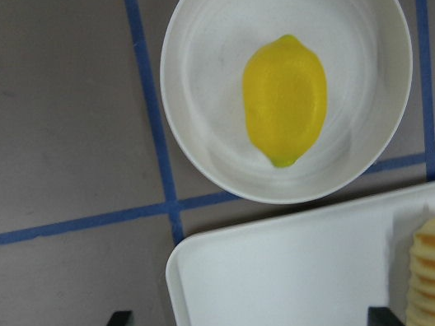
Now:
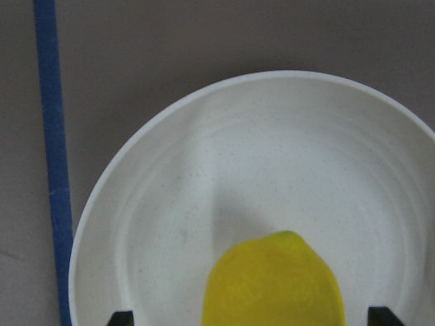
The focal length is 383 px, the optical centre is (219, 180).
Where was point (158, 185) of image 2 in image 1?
[202, 28]
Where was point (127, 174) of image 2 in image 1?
[184, 18]
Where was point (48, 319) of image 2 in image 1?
[143, 130]
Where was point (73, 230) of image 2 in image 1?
[151, 69]
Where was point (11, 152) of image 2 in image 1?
[105, 20]
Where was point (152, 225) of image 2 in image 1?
[201, 56]
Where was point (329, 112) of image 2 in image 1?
out of view
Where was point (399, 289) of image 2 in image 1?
[363, 82]
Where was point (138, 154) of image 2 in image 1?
[189, 4]
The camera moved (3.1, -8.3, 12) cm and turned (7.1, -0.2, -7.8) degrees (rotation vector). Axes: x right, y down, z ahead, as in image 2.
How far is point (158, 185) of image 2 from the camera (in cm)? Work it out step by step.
Same point in image 1: (202, 28)
Lens distortion: small
Without the rotation = (202, 28) rotated by (-7.1, 0.2, 7.8) degrees = (221, 80)
Shift in y = 80 - 185 = -105 px
Pixels from centre = 80 - 180 = -100 px
Depth = (focal length * move down - pixels from centre * move ahead) / shift = (383 * (-8.3) - (-100) * 12) / (-105) = (-3178.9 - (-1200)) / (-105) = -1978.9 / (-105) = 18.8 cm
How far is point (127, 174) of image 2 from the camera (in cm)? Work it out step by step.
Same point in image 1: (184, 18)
Lens distortion: small
Without the rotation = (184, 18) rotated by (-7.1, 0.2, 7.8) degrees = (205, 68)
Shift in y = 68 - 174 = -106 px
Pixels from centre = 68 - 180 = -112 px
Depth = (focal length * move down - pixels from centre * move ahead) / shift = (383 * (-8.3) - (-112) * 12) / (-106) = (-3178.9 - (-1344)) / (-106) = -1834.9 / (-106) = 17.3 cm
